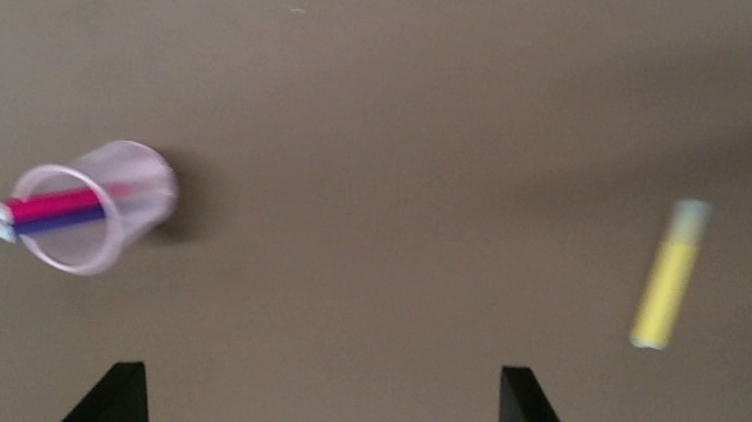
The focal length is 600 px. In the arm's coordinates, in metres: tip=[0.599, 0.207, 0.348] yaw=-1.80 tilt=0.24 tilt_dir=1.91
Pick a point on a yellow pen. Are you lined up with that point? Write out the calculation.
Yellow pen: pixel (690, 214)
Where the gripper would land: (435, 132)
Gap right in the picture: about 0.204 m
Gap up in the picture: about -0.060 m
Picture right, in the arm's axes = (cos(yaw), sin(yaw)) = (cos(-1.80), sin(-1.80)) = (-0.227, -0.974)
Picture up, in the arm's axes = (-sin(yaw), cos(yaw)) = (0.974, -0.227)
Move = gap right * picture right + gap up * picture up = 0.204 * (-0.227, -0.974) + (-0.060) * (0.974, -0.227) = (-0.105, -0.185) m
Goal = tip + move = (0.599, 0.207) + (-0.105, -0.185) = (0.494, 0.022) m
Length of the move = sqrt((-0.105)^2 + (-0.185)^2) = 0.213 m
Lined up (within 0.02 m)? 0.213 >= 0.02, so no
